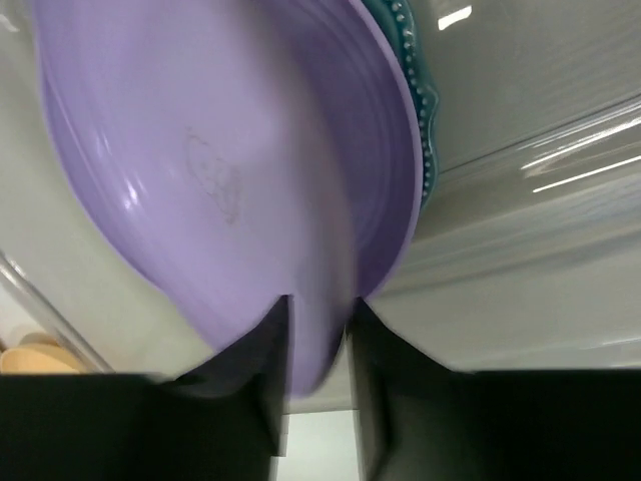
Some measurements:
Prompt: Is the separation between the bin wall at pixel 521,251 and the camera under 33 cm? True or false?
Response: True.

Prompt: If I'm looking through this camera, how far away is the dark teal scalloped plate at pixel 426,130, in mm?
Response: Roughly 159 mm.

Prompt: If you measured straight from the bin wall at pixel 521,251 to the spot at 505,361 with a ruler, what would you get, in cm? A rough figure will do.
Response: Close to 9 cm.

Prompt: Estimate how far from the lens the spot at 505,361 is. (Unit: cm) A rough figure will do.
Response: The spot at 505,361 sits about 26 cm away.

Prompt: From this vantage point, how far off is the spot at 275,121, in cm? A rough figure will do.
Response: It's about 15 cm away.

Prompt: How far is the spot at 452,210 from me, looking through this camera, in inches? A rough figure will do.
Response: I'd estimate 9 in.

